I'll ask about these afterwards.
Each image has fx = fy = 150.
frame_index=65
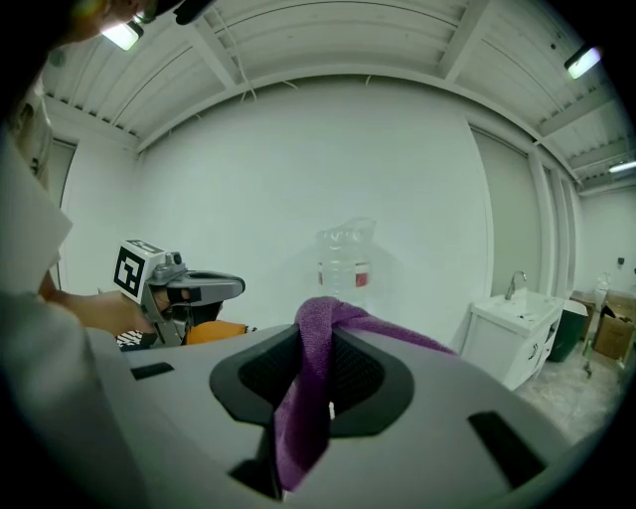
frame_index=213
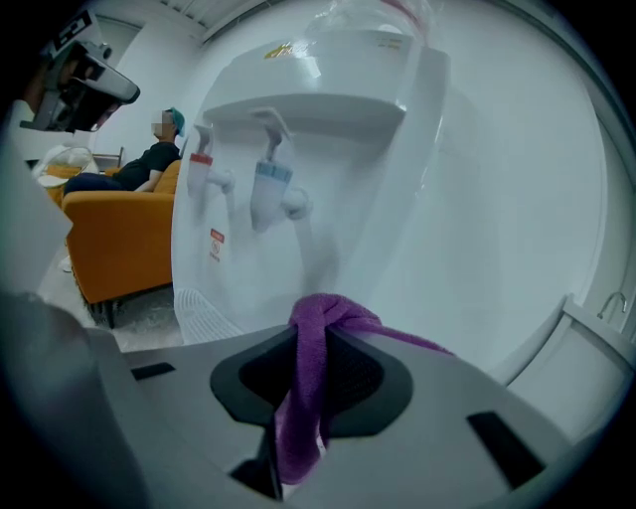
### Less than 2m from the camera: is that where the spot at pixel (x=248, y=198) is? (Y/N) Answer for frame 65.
Y.

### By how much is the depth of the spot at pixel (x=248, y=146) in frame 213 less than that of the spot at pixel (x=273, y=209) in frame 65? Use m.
0.896m.

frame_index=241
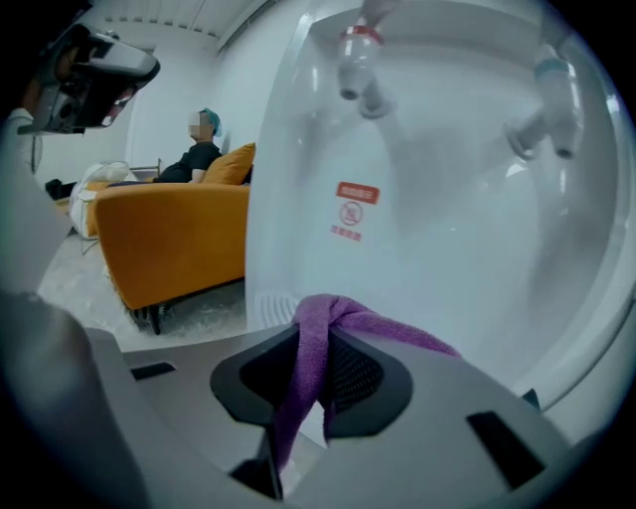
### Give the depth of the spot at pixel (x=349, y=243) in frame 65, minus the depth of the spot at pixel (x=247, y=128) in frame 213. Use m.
0.502m.

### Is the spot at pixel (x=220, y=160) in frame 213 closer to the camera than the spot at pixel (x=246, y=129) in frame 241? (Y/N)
Y.

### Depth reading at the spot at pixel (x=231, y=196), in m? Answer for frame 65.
1.085m.

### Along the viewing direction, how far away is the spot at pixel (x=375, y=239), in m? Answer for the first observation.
0.976m.

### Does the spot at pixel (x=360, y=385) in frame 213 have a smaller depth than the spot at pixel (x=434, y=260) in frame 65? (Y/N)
Y.

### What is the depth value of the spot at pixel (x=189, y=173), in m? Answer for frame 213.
0.121m.

